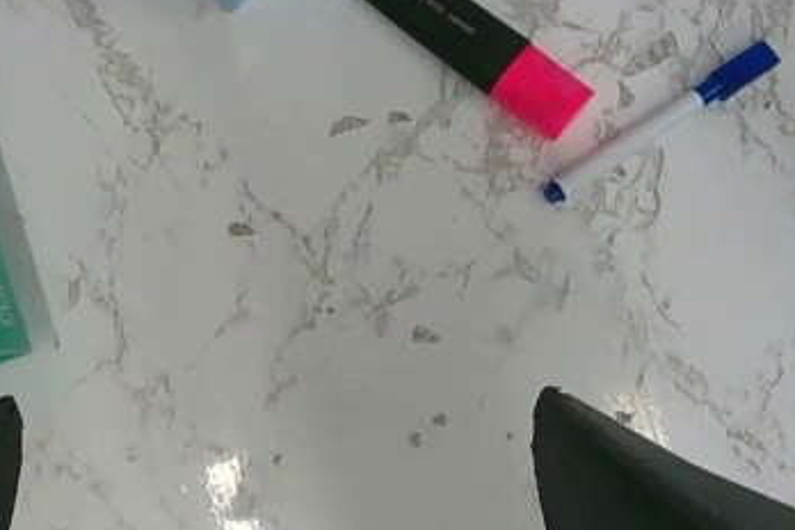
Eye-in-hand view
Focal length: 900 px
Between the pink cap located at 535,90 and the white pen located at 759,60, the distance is 9 centimeters.
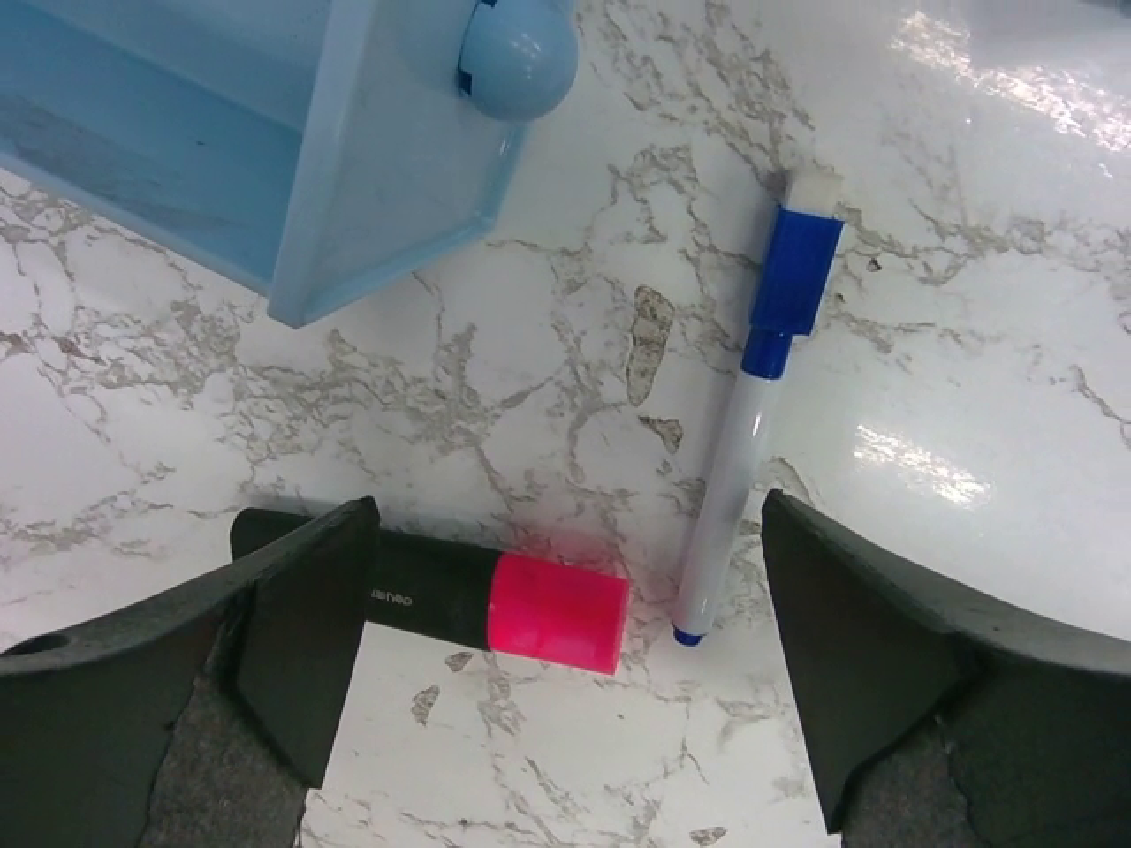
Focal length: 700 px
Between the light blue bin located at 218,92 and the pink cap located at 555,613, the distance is 14 centimeters.
